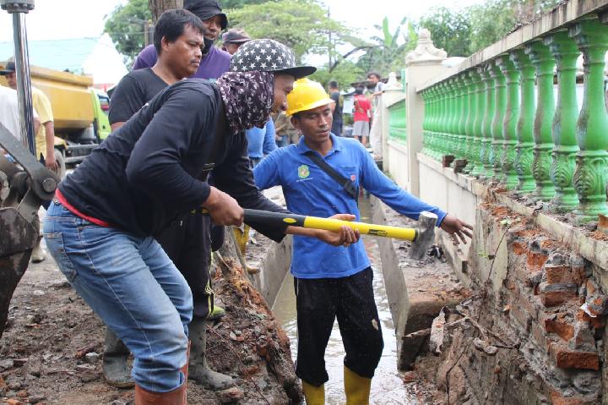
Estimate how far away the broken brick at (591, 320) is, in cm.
280.1
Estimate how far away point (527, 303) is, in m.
3.430
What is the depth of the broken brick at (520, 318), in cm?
356.0
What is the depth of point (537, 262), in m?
3.473
